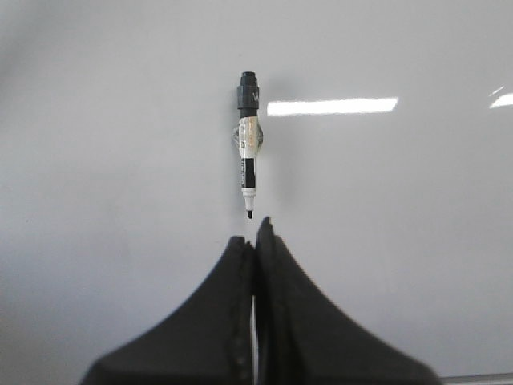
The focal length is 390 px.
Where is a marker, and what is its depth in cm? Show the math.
Pixel: (248, 135)
Endpoints: (248, 71), (248, 216)
Size in the image = 216 - 71 = 145 px
Physical size ≈ 13.7 cm
Distance from the camera = focal length * physical size / size in the image = 390 * 13.7 / 145 = 36.8 cm
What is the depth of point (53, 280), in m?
0.397
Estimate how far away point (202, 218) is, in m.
0.397
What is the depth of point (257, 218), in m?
0.400
